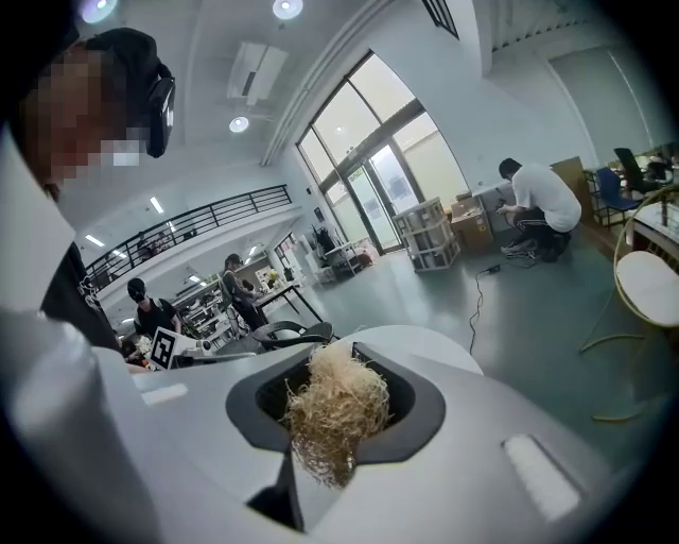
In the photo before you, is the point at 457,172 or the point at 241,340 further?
the point at 241,340

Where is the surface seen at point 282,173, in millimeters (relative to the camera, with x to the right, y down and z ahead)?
(-2088, -3460, 5317)

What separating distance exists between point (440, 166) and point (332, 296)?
3424 mm

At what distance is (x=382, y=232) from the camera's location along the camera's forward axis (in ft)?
13.706

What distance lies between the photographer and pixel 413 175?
297.3 cm

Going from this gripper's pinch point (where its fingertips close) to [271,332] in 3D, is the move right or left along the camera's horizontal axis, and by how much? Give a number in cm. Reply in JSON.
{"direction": "left", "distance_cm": 50.1}

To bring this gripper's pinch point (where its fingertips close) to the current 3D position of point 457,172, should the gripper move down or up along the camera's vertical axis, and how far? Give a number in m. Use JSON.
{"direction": "up", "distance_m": 1.803}

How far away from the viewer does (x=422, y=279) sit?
2.027 m

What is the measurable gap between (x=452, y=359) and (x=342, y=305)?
97.88 inches

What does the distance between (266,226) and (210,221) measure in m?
1.706

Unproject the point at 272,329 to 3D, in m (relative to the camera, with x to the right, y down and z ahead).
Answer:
(-0.510, 0.483, 1.130)

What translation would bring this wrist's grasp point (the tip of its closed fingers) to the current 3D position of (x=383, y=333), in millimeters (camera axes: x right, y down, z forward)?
(136, 138, 328)

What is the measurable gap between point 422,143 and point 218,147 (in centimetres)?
590.8

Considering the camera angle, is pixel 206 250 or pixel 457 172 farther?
pixel 206 250

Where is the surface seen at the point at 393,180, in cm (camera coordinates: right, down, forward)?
(125.0, -199.9, 334.5)

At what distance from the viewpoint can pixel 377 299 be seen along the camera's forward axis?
2.254m

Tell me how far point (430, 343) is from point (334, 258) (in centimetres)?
417.1

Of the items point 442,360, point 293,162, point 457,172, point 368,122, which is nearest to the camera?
point 442,360

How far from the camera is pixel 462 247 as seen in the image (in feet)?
6.710

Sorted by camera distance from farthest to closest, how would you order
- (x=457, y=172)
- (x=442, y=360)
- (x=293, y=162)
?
(x=293, y=162), (x=457, y=172), (x=442, y=360)

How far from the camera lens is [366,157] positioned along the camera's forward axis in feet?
11.329

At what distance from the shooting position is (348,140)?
3.535 m

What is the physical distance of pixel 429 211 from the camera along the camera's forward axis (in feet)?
5.956

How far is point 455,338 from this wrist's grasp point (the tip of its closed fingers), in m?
1.291

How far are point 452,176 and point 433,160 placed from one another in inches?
19.41

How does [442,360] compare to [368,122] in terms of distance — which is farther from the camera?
[368,122]

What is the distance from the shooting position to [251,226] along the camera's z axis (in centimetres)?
435.6
